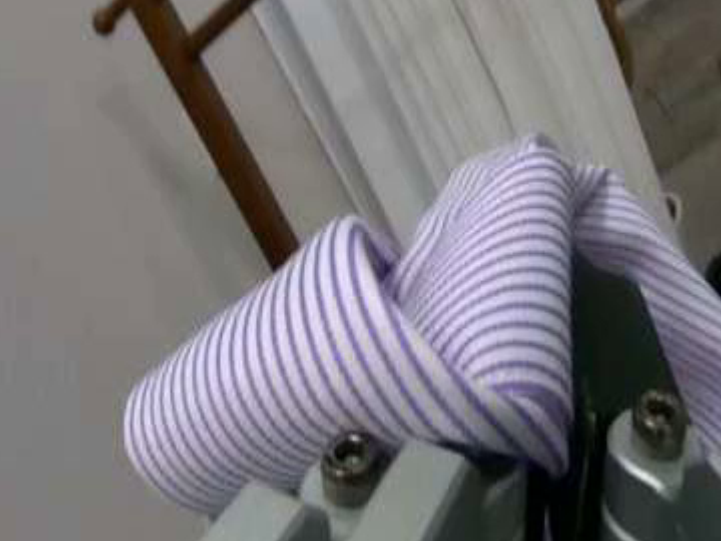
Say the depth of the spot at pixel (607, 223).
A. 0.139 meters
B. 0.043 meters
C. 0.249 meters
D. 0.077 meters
A

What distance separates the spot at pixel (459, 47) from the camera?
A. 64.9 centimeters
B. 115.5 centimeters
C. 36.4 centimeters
B

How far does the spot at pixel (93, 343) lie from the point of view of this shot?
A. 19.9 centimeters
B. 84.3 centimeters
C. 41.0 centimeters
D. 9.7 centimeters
B

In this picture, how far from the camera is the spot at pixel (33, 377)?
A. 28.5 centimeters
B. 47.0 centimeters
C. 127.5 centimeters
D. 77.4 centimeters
D

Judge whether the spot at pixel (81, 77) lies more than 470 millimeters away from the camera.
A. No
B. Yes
B

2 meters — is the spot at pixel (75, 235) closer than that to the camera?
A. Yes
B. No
A

